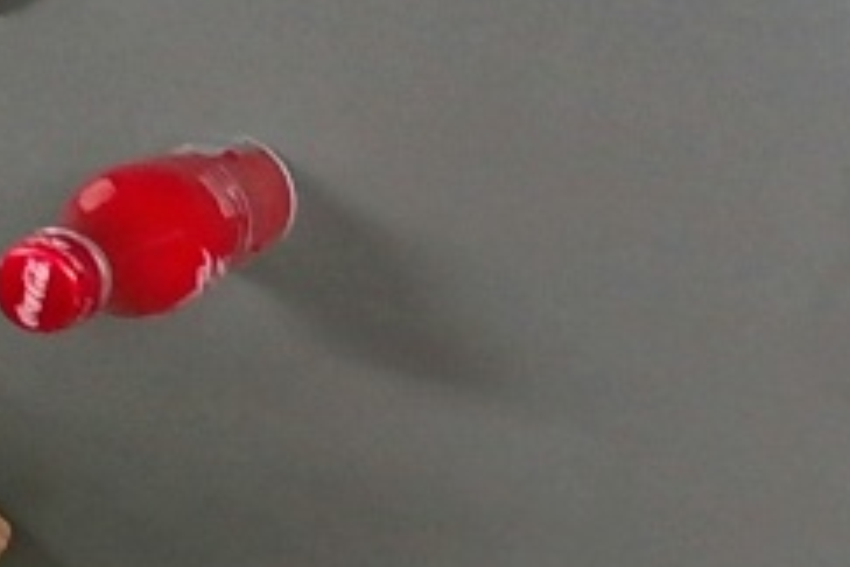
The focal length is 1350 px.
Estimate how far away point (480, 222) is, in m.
0.55
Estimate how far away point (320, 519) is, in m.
0.59
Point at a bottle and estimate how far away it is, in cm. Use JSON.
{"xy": [155, 232], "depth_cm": 42.7}
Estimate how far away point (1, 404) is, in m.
0.58
